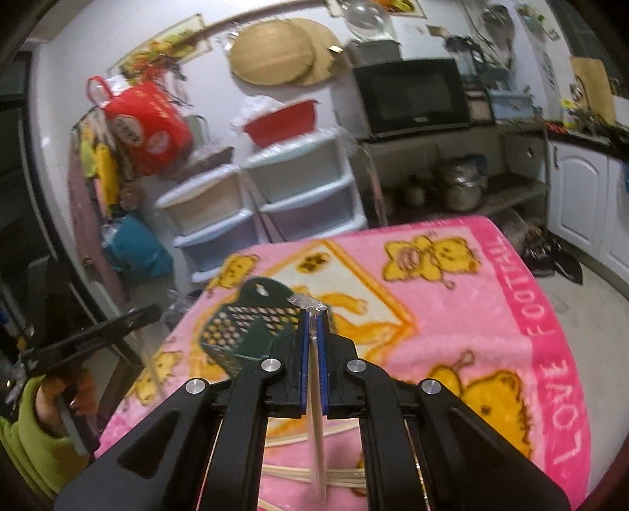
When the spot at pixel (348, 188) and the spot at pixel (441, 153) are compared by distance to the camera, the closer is the spot at pixel (348, 188).
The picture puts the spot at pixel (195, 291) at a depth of 1.243 metres.
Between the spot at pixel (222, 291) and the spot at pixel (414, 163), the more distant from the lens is the spot at pixel (414, 163).
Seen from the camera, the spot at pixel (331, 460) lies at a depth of 0.206 metres.
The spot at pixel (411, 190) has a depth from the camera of 0.997 metres.
